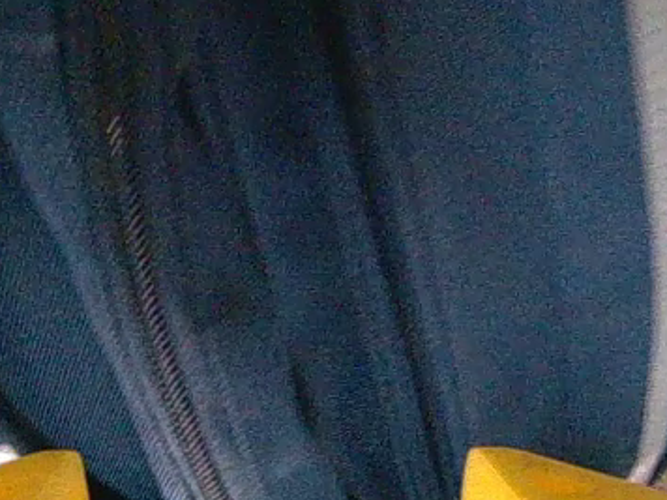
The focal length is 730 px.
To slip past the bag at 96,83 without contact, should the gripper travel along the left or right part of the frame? right
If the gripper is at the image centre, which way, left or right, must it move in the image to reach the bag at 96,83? left
